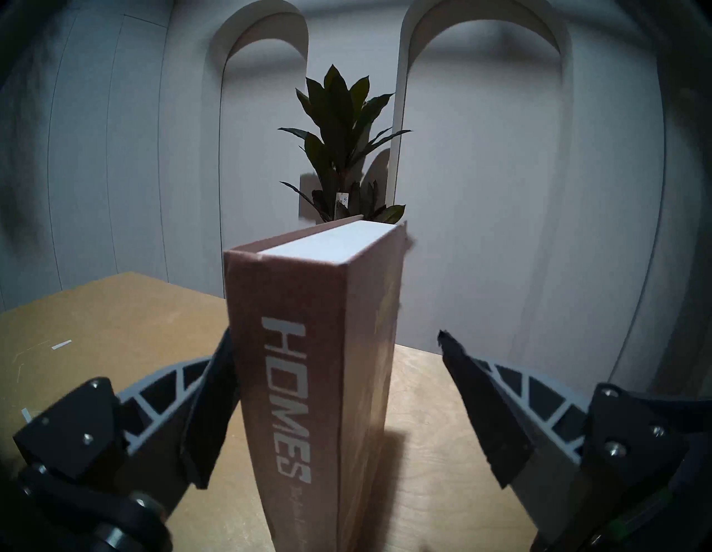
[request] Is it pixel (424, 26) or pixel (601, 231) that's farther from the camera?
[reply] pixel (424, 26)
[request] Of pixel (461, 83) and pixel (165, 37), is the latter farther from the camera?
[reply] yes
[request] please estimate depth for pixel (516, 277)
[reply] around 1.37 metres
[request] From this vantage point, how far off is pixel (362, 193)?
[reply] around 1.34 metres
